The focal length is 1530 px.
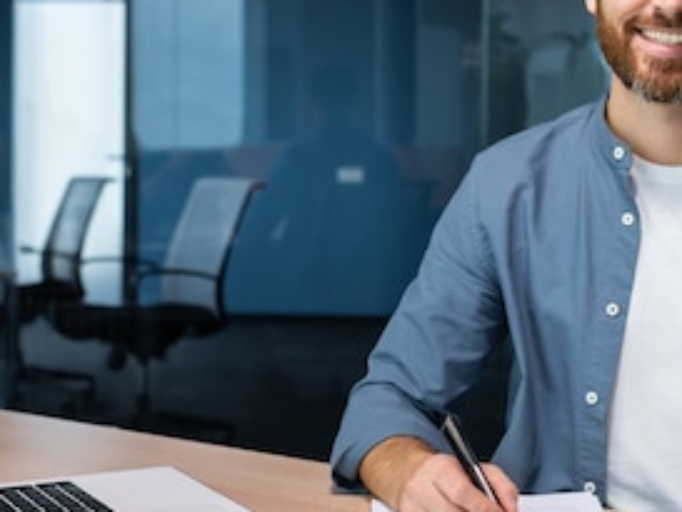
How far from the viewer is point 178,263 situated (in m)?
5.28

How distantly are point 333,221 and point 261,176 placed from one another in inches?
11.5

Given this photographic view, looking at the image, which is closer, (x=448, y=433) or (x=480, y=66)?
(x=448, y=433)

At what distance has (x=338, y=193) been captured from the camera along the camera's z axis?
17.1 ft

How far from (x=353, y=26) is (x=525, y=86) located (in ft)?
2.20

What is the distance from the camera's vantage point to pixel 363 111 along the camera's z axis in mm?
5166

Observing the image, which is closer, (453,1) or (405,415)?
(405,415)

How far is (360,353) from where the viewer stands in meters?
5.17

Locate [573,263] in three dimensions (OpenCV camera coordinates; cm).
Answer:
(31, 1, 200)

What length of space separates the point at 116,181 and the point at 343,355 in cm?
97

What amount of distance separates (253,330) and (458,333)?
336 centimetres

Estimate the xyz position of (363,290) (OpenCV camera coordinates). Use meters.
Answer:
(0.08, 0.12, 5.20)

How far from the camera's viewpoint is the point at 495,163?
2111 millimetres

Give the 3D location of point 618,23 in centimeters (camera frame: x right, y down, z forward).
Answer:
(36, -30, 198)

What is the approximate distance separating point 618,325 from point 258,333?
11.4 ft

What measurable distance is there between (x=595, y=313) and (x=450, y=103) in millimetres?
3090

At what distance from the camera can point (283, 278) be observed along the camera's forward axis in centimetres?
530

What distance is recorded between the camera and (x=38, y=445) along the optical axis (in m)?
2.10

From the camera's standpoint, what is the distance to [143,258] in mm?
5329

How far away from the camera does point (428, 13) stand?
16.5ft
